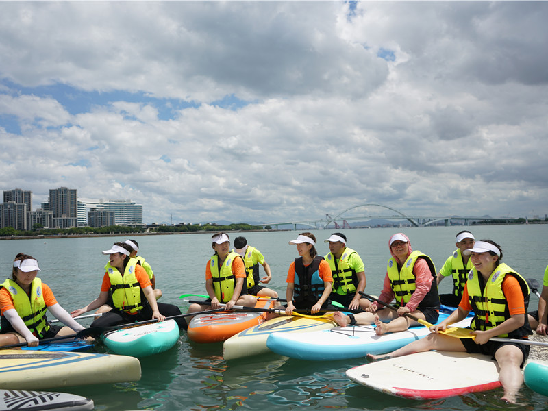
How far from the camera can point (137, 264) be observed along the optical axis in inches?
242

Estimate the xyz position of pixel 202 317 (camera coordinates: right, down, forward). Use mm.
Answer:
(-1247, 1954, 6515)

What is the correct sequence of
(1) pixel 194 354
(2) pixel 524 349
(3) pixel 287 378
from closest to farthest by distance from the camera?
(2) pixel 524 349
(3) pixel 287 378
(1) pixel 194 354

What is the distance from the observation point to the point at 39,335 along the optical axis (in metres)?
5.27

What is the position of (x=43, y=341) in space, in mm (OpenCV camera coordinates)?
(-3184, 1883, 5117)

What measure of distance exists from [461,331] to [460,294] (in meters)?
2.64

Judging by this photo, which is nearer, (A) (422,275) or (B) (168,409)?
(B) (168,409)

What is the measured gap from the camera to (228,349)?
17.4ft

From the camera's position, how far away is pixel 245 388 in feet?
15.5

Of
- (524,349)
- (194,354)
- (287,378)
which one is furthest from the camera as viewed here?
(194,354)

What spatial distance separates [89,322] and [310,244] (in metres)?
5.65

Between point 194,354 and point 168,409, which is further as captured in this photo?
point 194,354

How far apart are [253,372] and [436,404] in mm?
2337

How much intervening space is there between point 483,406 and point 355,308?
2.61 m

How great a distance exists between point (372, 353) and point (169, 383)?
2827 millimetres

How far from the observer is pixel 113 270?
605 centimetres

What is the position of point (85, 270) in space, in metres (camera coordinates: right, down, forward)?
(-10.87, 3.75, 21.40)

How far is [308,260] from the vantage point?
6.35 metres

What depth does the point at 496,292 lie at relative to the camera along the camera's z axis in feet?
14.0

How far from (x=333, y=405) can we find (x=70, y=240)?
8394 cm

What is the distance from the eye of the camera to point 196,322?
6287mm

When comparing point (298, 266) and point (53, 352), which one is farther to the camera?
point (298, 266)

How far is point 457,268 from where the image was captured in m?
6.97
